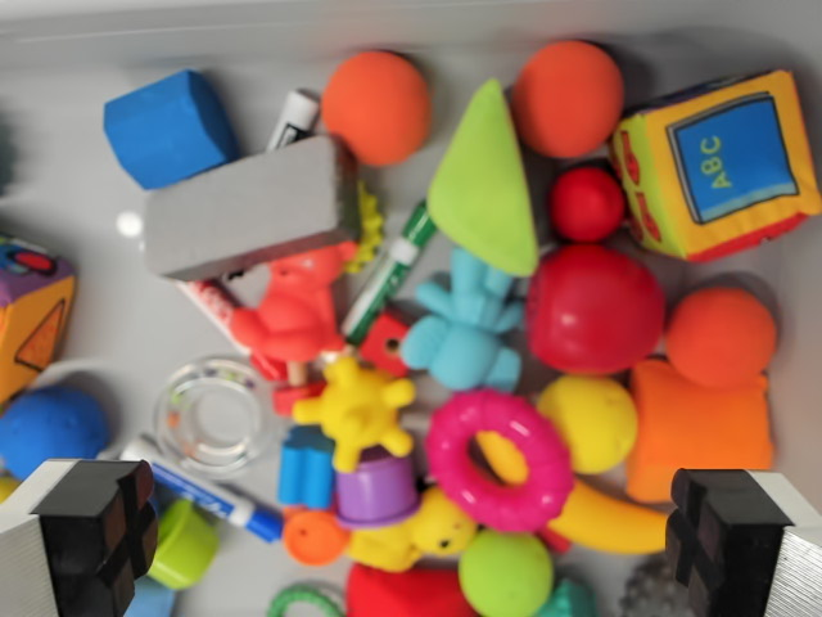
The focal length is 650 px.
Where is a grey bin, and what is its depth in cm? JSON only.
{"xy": [77, 321], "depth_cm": 42.8}
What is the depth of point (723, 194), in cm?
32.5
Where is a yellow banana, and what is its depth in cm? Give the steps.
Location: (604, 517)
Endpoints: (600, 550), (620, 500)
Size in the image = sqrt((620 - 600)**2 + (550 - 500)**2) = 54 px
Actual size ~ 3.6 cm
Depth = focal length * actual size / size in the image = 650 * 3.6 / 54 = 43.3 cm
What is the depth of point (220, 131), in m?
0.368
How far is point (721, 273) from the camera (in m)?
0.410
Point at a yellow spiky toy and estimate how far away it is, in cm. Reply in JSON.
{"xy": [357, 409], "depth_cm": 38.7}
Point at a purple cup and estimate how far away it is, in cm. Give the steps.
Location: (376, 489)
Endpoints: (337, 492), (415, 481)
Size in the image = sqrt((415 - 337)**2 + (492 - 481)**2) = 79 px
Actual size ~ 5.0 cm
Depth = focal length * actual size / size in the image = 650 * 5.0 / 79 = 41.1 cm
